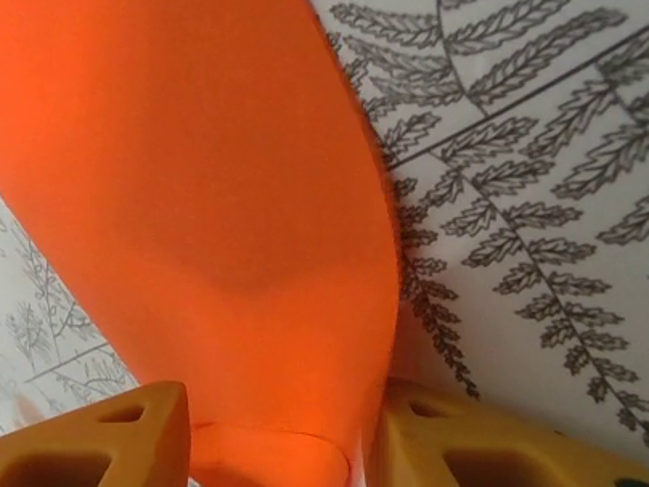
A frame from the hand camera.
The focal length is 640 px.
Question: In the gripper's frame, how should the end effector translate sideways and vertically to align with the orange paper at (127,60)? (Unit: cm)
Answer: It's 2 centimetres left and 5 centimetres up in the gripper's frame.

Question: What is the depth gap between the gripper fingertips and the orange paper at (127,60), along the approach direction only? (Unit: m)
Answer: Around 0.02 metres to go.

